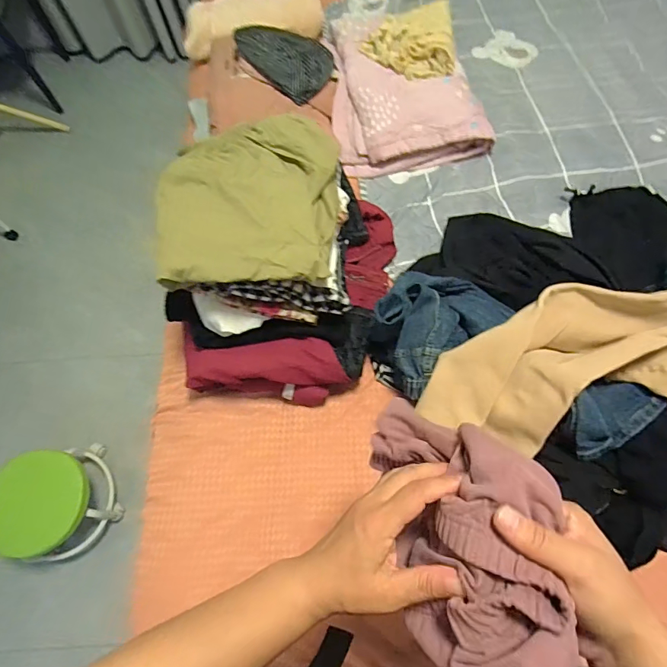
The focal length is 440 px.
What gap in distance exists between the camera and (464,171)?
1.035 m

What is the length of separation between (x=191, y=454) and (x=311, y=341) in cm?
31.3

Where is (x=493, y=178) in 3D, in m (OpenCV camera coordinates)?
(0.380, -0.369, 1.035)

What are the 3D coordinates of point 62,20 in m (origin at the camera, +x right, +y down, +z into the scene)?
(-1.166, -1.343, 1.869)

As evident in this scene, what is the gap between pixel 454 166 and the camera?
3.396 feet

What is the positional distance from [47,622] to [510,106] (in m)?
2.046

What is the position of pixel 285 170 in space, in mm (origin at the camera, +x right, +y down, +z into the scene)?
(-76, -256, 685)

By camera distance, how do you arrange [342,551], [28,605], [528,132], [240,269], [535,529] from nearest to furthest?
[535,529] → [342,551] → [240,269] → [528,132] → [28,605]

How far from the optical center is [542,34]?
1.214 meters

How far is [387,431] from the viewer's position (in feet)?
1.378

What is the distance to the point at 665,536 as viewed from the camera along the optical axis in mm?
694

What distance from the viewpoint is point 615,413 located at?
0.684m

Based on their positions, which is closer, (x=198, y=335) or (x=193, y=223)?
(x=193, y=223)

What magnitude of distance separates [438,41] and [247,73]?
45.2cm

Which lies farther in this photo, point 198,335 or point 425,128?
point 425,128

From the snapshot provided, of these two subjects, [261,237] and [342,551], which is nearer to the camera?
[342,551]

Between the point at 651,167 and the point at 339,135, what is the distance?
76.0cm

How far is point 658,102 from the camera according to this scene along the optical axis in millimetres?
1185

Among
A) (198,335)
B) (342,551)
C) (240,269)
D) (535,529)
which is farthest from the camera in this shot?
(198,335)

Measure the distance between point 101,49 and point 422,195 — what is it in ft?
6.216

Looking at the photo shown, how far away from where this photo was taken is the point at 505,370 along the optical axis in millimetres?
704

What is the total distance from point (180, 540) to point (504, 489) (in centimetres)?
63.5

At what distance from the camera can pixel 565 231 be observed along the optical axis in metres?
0.954
